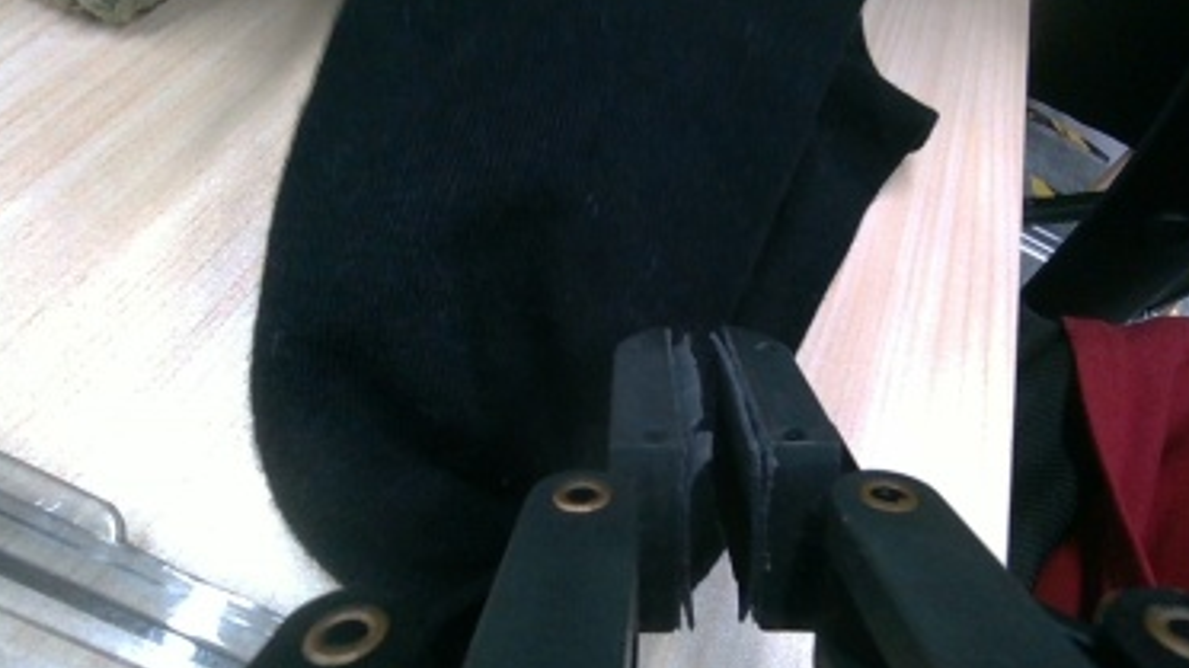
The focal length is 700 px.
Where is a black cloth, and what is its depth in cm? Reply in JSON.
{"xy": [544, 199], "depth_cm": 12.0}
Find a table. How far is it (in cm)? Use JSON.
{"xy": [97, 231], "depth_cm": 11.3}
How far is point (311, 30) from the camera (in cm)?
14.6
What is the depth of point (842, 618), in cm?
6.8
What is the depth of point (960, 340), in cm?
16.5
